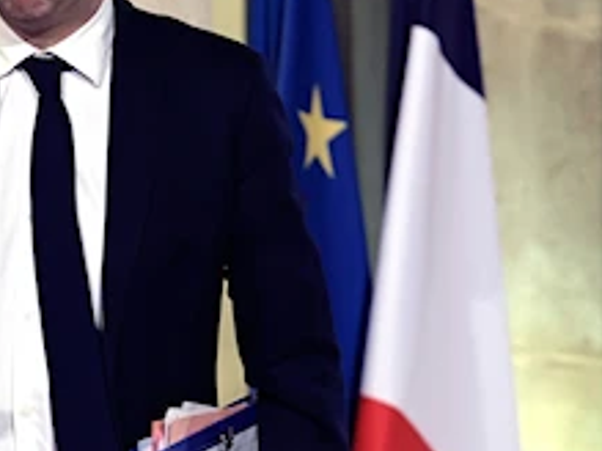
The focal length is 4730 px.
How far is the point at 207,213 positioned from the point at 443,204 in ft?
10.6

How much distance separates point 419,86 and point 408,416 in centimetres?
65

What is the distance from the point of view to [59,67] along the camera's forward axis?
5911 millimetres

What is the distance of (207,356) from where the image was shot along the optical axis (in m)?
5.94

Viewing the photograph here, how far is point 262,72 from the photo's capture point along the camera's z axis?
609 cm

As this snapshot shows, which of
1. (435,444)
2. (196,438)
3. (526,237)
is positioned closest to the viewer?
(196,438)

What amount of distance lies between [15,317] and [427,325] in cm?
334

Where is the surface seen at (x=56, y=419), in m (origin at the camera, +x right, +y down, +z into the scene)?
(-0.29, 0.23, 5.51)

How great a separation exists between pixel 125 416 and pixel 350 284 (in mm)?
3615

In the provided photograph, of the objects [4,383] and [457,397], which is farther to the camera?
[457,397]

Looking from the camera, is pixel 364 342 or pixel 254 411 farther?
pixel 364 342

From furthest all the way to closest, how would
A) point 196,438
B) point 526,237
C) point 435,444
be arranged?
point 526,237
point 435,444
point 196,438

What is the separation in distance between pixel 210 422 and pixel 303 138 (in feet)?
12.6

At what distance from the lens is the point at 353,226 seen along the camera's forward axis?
370 inches

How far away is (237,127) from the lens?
597 cm

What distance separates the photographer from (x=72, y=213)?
5.70 m

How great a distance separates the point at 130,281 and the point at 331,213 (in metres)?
3.67

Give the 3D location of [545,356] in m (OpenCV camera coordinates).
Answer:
(0.57, 0.30, 11.03)

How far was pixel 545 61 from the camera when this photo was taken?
440 inches

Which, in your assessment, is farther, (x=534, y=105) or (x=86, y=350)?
(x=534, y=105)

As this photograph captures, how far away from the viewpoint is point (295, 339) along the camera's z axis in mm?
5827

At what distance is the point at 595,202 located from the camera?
11.1m

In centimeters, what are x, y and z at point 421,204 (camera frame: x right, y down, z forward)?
(23, -4, 899)
